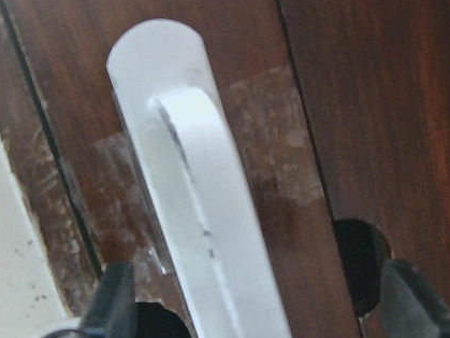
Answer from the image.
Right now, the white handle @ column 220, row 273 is 32 mm from the gripper tips.
